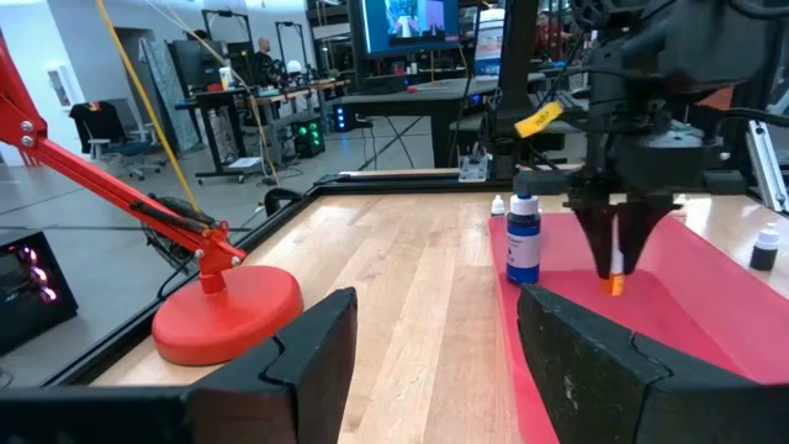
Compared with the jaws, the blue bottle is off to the right.
